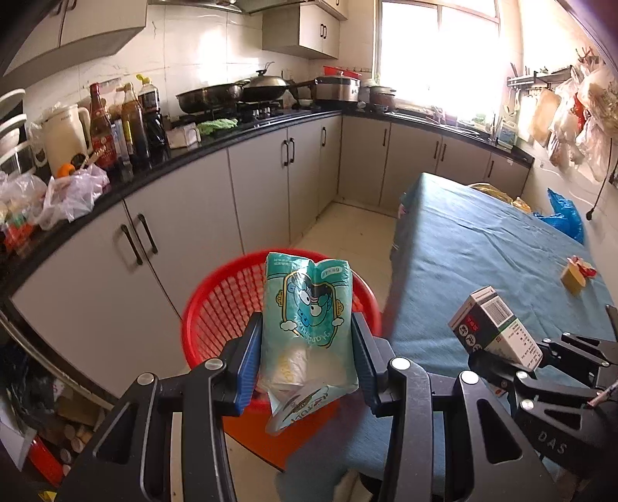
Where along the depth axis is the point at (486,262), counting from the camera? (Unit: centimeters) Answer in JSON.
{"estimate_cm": 30.7}
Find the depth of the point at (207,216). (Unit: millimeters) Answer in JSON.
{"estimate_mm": 723}
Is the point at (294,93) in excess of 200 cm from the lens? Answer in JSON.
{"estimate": false}
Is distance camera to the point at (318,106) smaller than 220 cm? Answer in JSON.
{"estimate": true}
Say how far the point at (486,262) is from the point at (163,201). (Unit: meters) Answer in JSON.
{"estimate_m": 0.739}
